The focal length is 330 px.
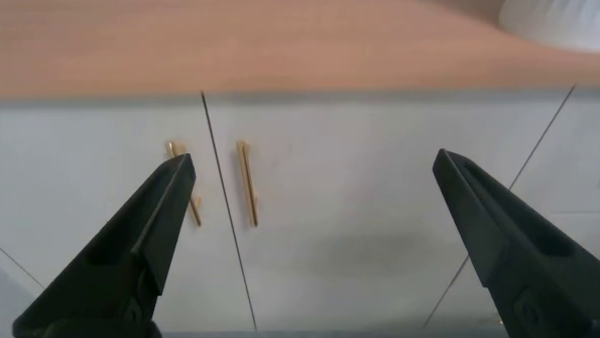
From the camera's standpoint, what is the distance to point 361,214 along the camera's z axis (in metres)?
0.49

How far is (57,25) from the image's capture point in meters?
0.44

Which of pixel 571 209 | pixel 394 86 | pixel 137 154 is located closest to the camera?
pixel 394 86

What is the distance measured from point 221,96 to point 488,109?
289mm

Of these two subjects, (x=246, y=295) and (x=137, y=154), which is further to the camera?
(x=246, y=295)

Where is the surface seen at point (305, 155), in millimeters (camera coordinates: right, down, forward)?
(5, -16, 406)

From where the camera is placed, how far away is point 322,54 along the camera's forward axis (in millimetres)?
359

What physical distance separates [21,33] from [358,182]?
479mm

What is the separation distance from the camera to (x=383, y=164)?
0.42 metres

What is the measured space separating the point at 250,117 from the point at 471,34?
0.29m

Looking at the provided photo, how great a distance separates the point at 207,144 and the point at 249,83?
0.344ft

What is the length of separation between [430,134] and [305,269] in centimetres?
34.3

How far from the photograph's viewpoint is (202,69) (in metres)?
0.33

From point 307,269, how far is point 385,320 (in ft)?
1.03

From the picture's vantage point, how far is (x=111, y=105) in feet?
1.14

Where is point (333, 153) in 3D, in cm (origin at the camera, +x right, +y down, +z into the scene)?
(4.0, -1.8, 40.6)

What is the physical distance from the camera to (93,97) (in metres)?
0.33

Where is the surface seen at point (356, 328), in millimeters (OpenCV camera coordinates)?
(140, 399, 817)

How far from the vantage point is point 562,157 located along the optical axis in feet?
1.41

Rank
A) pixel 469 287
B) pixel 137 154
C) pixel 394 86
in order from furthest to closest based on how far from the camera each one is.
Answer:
1. pixel 469 287
2. pixel 137 154
3. pixel 394 86

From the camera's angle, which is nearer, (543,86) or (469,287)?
(543,86)

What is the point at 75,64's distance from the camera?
34.5cm

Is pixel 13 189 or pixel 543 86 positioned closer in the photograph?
pixel 543 86
